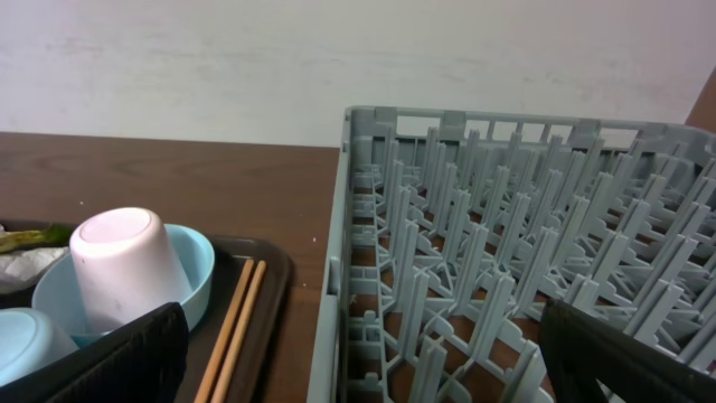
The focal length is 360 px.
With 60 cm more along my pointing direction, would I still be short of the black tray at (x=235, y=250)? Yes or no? no
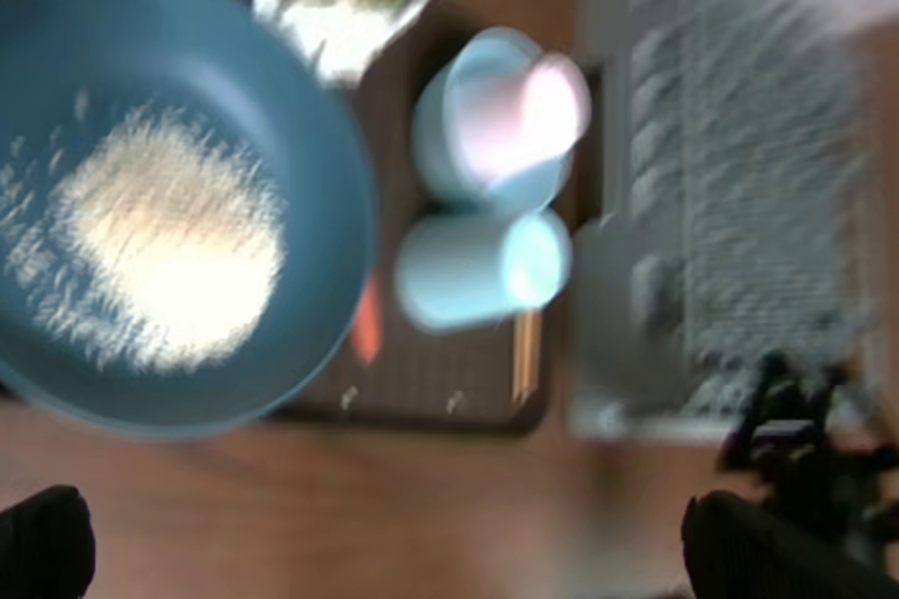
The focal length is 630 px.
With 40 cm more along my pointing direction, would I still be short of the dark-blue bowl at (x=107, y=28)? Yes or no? no
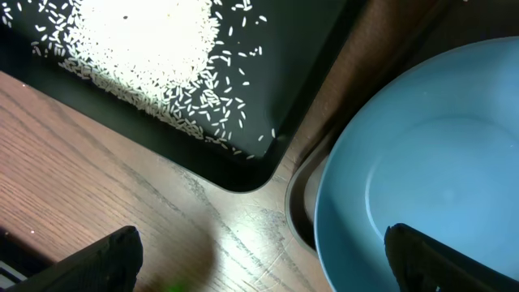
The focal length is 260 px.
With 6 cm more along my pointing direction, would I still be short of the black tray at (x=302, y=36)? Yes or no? yes
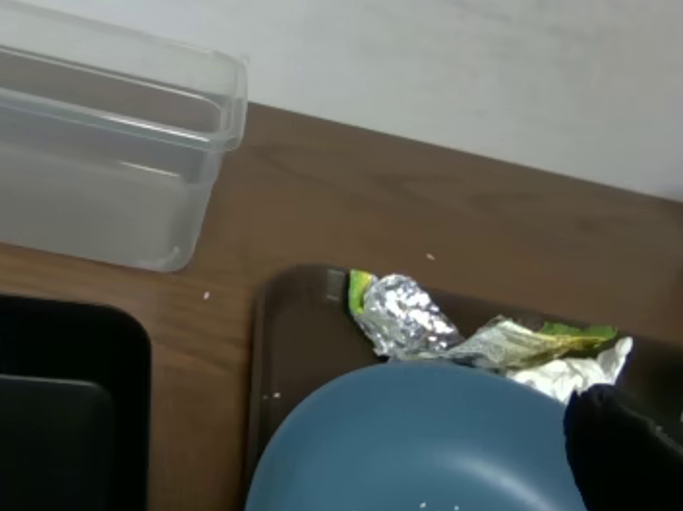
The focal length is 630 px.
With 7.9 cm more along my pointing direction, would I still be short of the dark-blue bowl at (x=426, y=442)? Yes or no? yes
